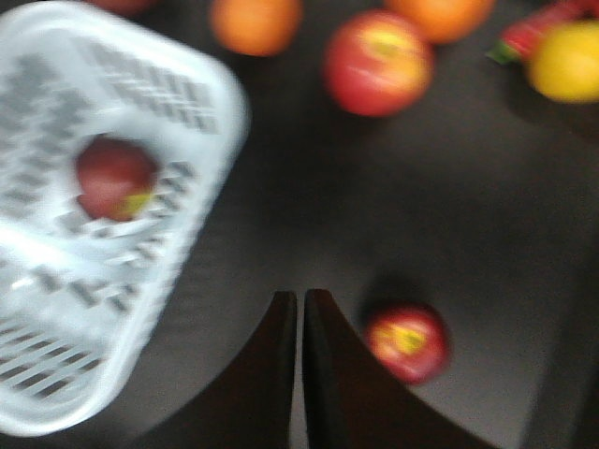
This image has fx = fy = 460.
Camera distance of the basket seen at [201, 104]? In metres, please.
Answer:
around 0.365 m
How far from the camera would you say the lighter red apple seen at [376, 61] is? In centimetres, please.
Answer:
around 37.5 cm
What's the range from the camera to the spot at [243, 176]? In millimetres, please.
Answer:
around 432 mm
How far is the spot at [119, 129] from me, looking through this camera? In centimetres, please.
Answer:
around 42.8 cm
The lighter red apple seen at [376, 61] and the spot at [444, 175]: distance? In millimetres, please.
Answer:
around 131 mm
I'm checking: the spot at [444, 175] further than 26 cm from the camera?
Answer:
yes
